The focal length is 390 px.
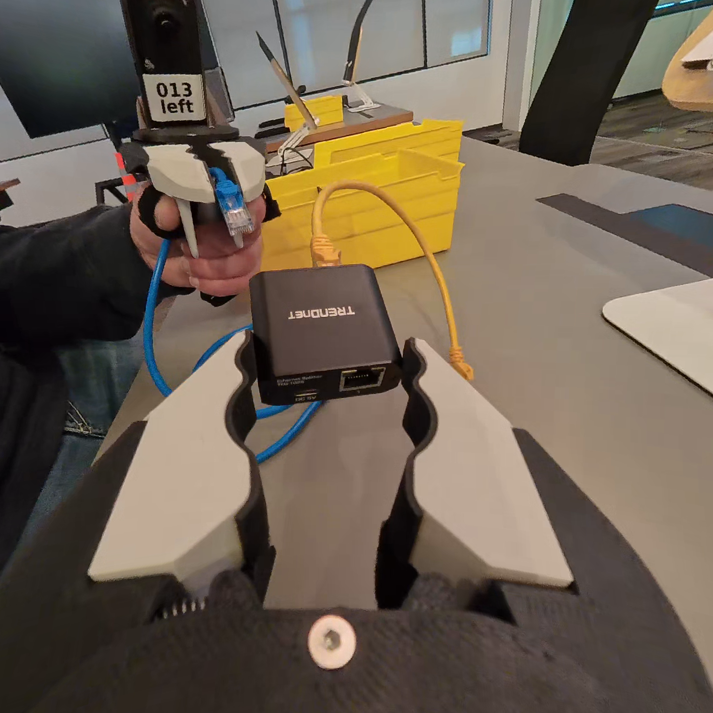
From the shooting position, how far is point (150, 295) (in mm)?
286

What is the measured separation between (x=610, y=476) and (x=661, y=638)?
0.21 metres

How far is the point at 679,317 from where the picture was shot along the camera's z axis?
0.35m

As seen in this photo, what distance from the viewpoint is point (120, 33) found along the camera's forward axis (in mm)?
2944

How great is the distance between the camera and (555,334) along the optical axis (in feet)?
1.17

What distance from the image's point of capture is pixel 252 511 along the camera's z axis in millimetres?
69

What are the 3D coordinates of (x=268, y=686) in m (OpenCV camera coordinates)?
(-0.010, 0.039, 0.043)

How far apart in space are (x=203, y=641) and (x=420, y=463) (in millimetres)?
49

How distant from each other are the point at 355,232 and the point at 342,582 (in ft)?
1.29

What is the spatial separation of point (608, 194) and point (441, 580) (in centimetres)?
73.5

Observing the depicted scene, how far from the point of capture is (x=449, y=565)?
66 mm

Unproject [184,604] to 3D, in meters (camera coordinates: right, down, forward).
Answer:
(-0.029, 0.042, 0.062)

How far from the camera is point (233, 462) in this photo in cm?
7.8

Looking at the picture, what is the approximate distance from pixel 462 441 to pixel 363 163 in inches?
25.05

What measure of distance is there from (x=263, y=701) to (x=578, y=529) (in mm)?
58

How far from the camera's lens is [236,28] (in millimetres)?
4116

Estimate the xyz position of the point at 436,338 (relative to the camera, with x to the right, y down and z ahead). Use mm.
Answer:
(74, -15, 378)

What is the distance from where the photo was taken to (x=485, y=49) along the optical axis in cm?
468.7
